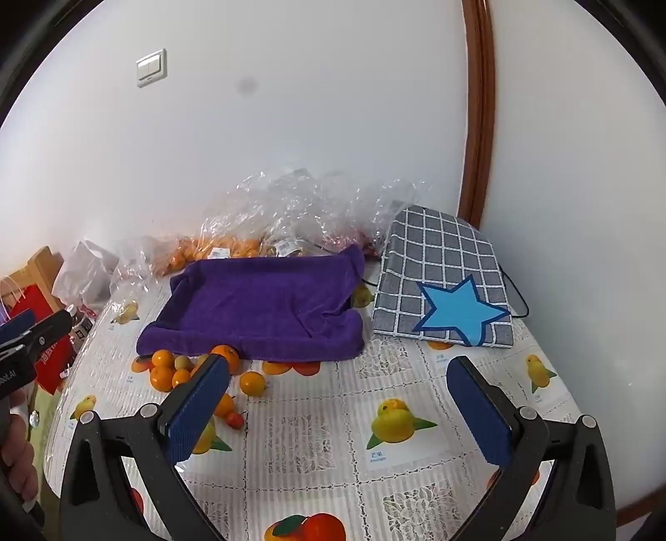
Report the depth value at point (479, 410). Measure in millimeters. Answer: 73 millimeters
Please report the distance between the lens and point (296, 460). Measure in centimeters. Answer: 23.3 centimeters
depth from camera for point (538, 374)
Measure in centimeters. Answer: 28.5 centimeters
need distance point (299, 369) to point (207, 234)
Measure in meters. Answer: 0.409 meters
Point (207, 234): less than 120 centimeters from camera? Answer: yes
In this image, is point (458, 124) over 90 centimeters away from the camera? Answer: no
